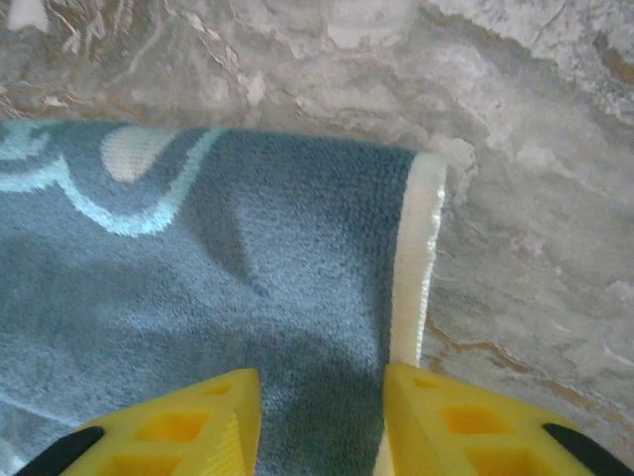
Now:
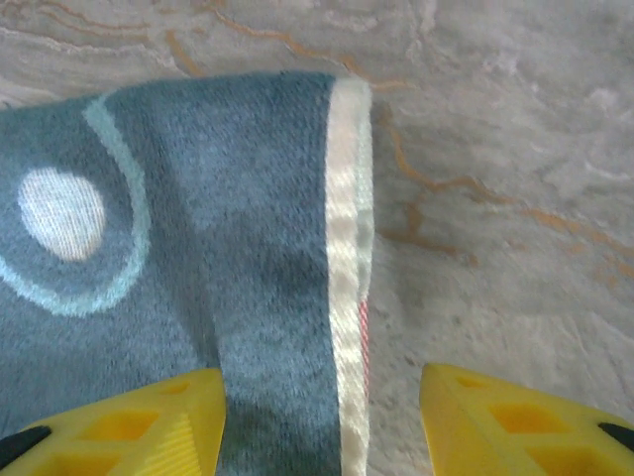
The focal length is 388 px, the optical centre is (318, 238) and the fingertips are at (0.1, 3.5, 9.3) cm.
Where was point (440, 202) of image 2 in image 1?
[462, 361]
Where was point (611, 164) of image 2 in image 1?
[628, 350]
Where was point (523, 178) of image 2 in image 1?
[543, 350]
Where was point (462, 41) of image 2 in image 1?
[491, 218]
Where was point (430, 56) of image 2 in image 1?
[461, 227]
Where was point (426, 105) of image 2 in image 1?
[455, 271]
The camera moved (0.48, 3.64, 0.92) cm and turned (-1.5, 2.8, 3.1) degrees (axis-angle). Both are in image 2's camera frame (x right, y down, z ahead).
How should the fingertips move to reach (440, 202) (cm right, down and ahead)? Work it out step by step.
Same point in image 1: (462, 361)
Lens distortion: small
Corrected for the turn = (462, 361) rotated by (1.5, -2.8, -3.1) degrees = (446, 341)
Parallax in y = 341 - 202 = 139 px
Pixels from centre = 341 - 238 = 103 px
Depth = (focal length * move down - pixels from centre * move ahead) / parallax = (388 * 3.64 - 103 * 0.92) / 139 = (1412.32 - 94.76) / 139 = 1317.56 / 139 = 9.5 cm
Right of the camera = (x - centre x) * depth / focal length = (440 - 318) * 9.5 / 388 = 3.0 cm
Down from the camera = (y - centre y) * depth / focal length = (202 - 238) * 9.5 / 388 = -0.9 cm
From the fingertips = (right, down, depth) - fingertips = (3.0, -0.9, 9.5) - (0.1, 3.5, 9.3) = (2.9, -4.4, 0.2) cm
Between the fingers? no
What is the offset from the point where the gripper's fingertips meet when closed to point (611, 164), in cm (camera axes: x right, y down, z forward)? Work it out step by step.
Same point in image 1: (628, 350)
Lens distortion: small
Corrected for the turn = (628, 350) rotated by (1.5, -2.8, -3.1) degrees = (601, 320)
Parallax in y = 320 - 164 = 156 px
Pixels from centre = 320 - 238 = 82 px
Depth = (focal length * move down - pixels from centre * move ahead) / parallax = (388 * 3.64 - 82 * 0.92) / 156 = (1412.32 - 75.44) / 156 = 1336.88 / 156 = 8.6 cm
Right of the camera = (x - centre x) * depth / focal length = (611 - 318) * 8.6 / 388 = 6.5 cm
Down from the camera = (y - centre y) * depth / focal length = (164 - 238) * 8.6 / 388 = -1.6 cm
From the fingertips = (right, down, depth) - fingertips = (6.5, -1.6, 8.6) - (0.1, 3.5, 9.3) = (6.4, -5.1, -0.7) cm
Between the fingers? no
